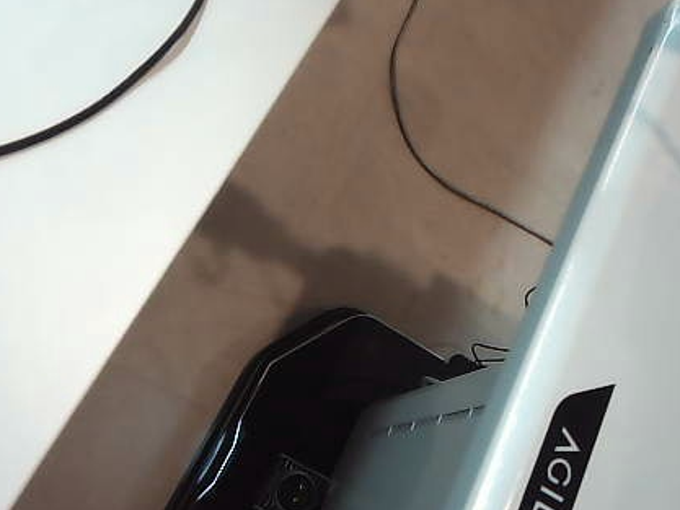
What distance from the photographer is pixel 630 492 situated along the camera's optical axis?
1.213 feet

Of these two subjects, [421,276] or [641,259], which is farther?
[421,276]

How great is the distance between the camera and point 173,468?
1002 mm

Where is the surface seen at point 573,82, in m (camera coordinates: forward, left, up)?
(1.380, -0.435, 0.322)

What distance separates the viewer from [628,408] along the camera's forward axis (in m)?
0.380

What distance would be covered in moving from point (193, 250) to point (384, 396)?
34.3 cm

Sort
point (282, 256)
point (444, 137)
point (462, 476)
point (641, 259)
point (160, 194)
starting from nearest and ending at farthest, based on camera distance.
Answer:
1. point (160, 194)
2. point (462, 476)
3. point (641, 259)
4. point (282, 256)
5. point (444, 137)

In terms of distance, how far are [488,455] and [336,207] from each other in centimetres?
83.3

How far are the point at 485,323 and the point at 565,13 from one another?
24.81 inches

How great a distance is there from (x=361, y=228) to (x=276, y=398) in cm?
32.3

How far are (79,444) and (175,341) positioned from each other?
7.02 inches

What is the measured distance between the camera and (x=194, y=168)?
0.326 metres

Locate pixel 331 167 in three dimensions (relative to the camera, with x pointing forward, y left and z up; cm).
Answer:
(117.4, 1.3, 13.9)

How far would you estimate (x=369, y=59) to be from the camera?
1.238 metres

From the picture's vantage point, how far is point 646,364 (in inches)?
15.33

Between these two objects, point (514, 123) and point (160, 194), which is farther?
point (514, 123)

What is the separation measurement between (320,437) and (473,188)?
20.44 inches

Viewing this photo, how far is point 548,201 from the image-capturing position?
1.306 m

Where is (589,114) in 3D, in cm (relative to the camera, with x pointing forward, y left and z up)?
(137.9, -46.6, 26.2)

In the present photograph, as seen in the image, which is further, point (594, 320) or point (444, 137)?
point (444, 137)

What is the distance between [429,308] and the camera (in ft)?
3.878

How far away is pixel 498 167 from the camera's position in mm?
1283

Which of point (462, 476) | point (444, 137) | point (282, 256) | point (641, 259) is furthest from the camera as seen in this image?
point (444, 137)
